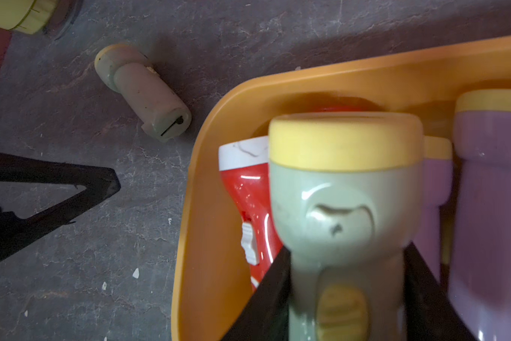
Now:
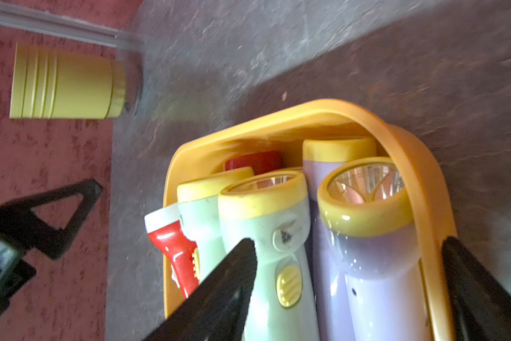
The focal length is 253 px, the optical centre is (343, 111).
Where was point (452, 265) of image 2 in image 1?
on the gripper
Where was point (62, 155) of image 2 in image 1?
out of view
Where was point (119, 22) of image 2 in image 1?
out of view
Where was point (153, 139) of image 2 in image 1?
[82, 75]
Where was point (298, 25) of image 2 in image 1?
[332, 4]
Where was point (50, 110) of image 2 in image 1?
out of view
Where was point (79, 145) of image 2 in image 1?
out of view
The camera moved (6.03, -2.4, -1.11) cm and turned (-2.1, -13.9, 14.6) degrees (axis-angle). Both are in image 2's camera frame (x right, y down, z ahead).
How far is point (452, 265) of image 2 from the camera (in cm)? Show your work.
Same point in image 1: it moves with the camera, so can't triangulate
Depth by eye ≈ 8.6 cm
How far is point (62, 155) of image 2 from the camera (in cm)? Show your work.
Same point in image 1: out of view, so can't triangulate
Depth by eye ≈ 60.2 cm
